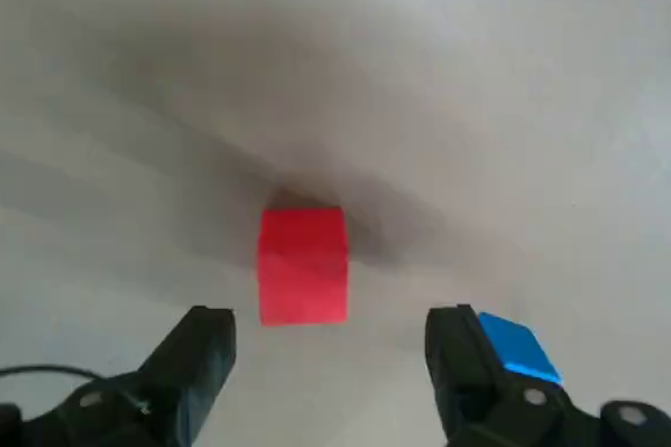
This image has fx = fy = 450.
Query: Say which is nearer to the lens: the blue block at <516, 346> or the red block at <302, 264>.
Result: The red block.
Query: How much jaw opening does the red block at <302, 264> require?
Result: 3 cm.
